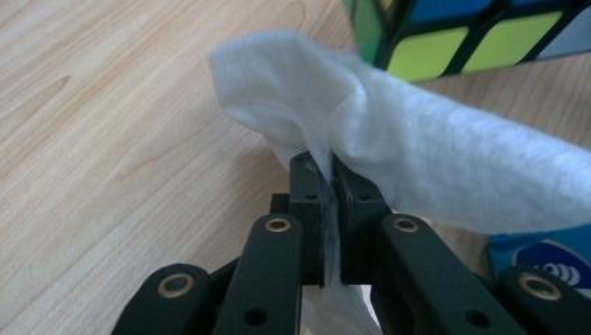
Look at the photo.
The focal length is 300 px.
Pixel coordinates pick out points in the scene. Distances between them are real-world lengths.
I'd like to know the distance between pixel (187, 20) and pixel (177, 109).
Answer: It's about 5.9 centimetres.
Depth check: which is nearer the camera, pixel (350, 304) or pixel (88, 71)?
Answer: That would be pixel (350, 304).
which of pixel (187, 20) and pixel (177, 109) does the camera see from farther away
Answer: The farther one is pixel (187, 20).
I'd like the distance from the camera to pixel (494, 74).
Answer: Around 17.2 centimetres.
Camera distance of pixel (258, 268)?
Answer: Around 5.9 centimetres.
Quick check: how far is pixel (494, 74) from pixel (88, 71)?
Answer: 21.8 centimetres or so.
